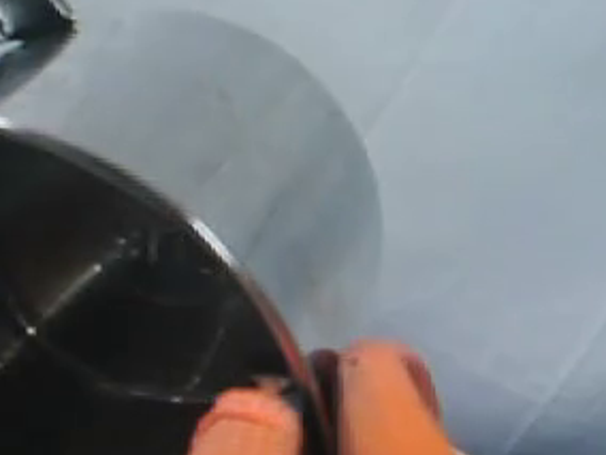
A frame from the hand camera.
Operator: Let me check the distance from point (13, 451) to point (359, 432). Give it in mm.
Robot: About 83 mm.
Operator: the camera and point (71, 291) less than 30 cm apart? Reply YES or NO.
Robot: YES
